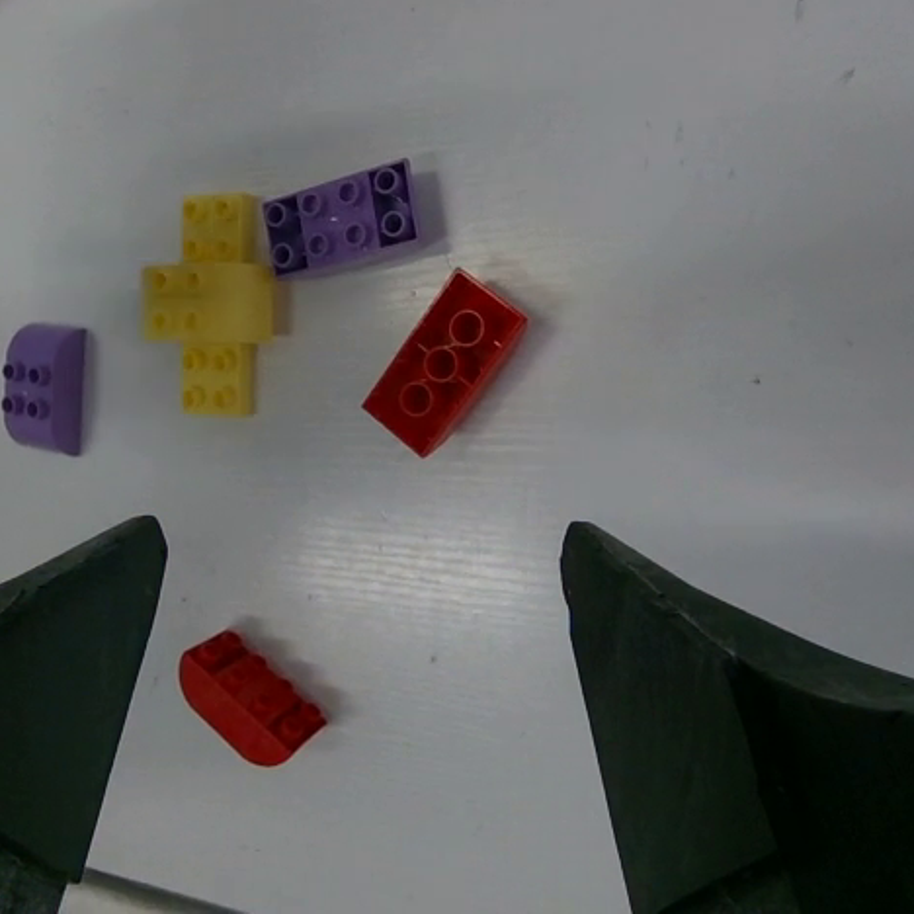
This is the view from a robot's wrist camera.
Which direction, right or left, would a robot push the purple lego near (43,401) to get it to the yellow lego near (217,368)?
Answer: Right
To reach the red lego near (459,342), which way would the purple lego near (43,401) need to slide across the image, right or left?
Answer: Right
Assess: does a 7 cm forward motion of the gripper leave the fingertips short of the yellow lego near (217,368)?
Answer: Yep
